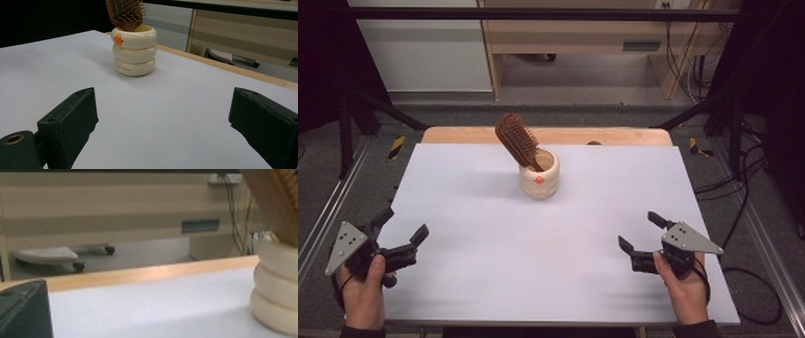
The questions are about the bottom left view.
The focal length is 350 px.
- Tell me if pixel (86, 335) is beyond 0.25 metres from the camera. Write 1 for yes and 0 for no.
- 1
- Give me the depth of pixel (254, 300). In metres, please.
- 0.393 metres
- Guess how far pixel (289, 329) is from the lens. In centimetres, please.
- 35.8 centimetres
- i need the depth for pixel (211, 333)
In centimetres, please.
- 36.5 centimetres
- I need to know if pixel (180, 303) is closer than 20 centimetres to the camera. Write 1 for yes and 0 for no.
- 0
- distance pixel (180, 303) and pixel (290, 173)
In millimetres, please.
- 204 millimetres
